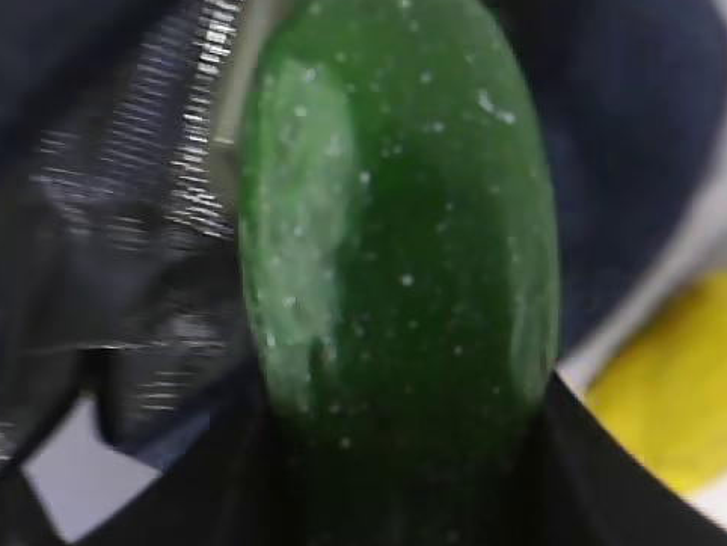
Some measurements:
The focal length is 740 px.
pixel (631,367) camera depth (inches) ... 8.6
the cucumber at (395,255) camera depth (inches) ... 3.2
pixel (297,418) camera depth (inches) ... 3.6
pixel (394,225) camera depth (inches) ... 3.2
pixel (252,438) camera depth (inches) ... 3.7
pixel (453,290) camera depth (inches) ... 3.3
